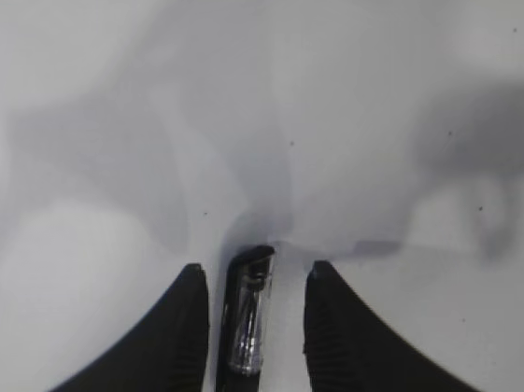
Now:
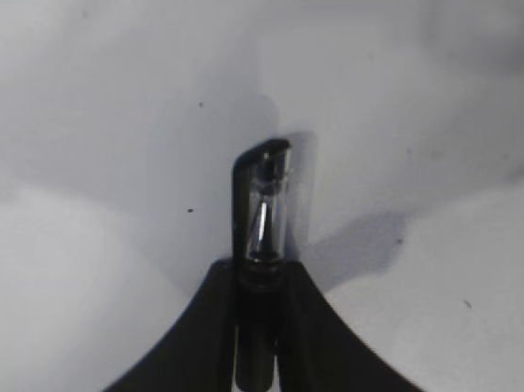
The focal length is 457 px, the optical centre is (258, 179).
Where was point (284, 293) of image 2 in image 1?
on the gripper
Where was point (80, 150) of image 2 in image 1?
[105, 240]
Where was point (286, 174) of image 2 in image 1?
[270, 274]
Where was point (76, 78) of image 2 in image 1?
[113, 184]
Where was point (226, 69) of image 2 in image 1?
[231, 189]
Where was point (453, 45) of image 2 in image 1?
[399, 190]
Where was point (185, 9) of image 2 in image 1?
[207, 144]
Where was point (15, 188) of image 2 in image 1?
[43, 265]
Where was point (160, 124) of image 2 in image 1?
[173, 225]
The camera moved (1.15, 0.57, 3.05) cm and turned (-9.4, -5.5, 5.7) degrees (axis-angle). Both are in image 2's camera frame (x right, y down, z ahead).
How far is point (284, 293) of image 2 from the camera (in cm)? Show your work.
Match in image 1: it moves with the camera, so can't triangulate
Depth by eye ≈ 9.9 cm
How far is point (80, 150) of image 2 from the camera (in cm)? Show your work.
Match in image 1: (105, 240)
Lens distortion: small
Without the rotation = (105, 240) rotated by (9.4, 5.5, -5.7) degrees = (157, 176)
Disparity in x = 157 - 80 = 77 px
Pixels from centre = 157 - 258 = -101 px
Depth = (focal length × move right - pixels from centre × move ahead) / disparity = (457 × 1.15 - (-101) × 3.05) / 77 = (525.55 - (-308.05)) / 77 = 833.6 / 77 = 10.8 cm
